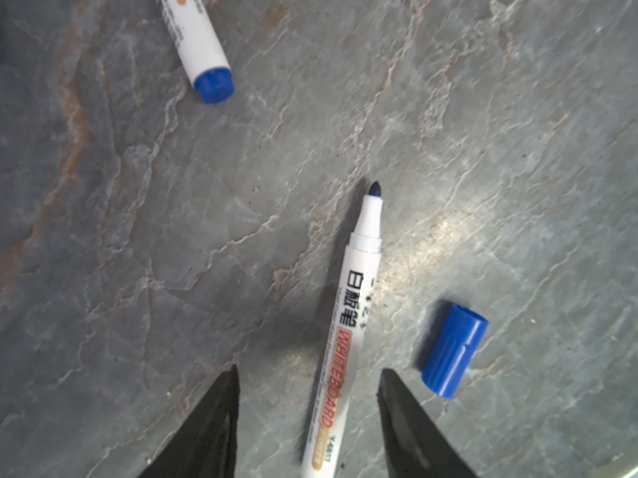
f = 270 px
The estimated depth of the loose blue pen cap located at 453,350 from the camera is 4 in.
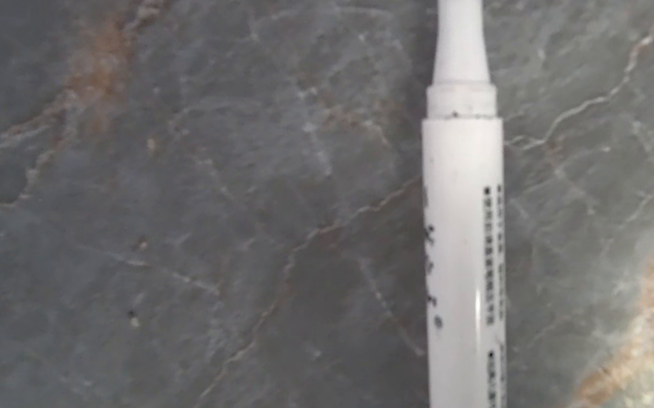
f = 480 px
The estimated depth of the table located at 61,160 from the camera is 4 in.
